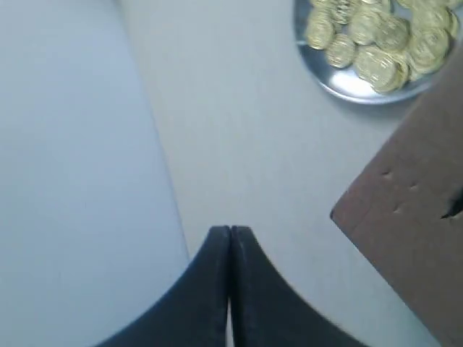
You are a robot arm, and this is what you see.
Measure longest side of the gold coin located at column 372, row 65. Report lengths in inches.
1.8 inches.
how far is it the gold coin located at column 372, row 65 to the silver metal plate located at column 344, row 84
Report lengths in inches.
1.4 inches.
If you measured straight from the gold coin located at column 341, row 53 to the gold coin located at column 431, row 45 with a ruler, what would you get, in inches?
3.5 inches.
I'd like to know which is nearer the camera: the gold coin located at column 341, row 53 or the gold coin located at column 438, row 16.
The gold coin located at column 438, row 16.
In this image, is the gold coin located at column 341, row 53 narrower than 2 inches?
Yes.
